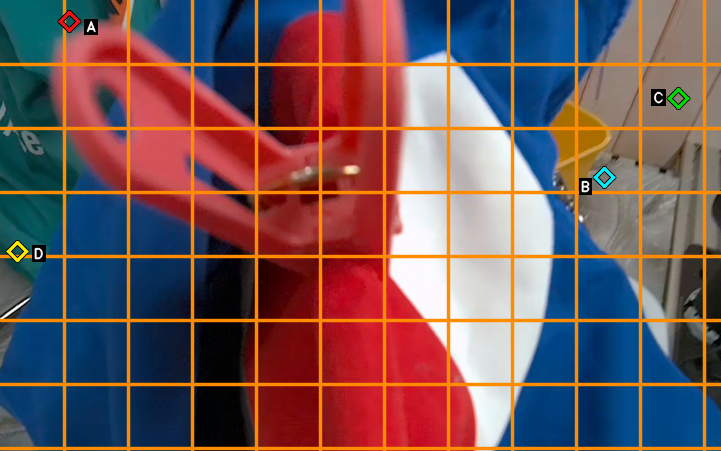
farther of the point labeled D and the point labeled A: The point labeled D.
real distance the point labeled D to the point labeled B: 22.5 inches.
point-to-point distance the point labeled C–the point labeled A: 26.0 inches.
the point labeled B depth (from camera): 22.0 inches.
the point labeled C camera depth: 24.5 inches.
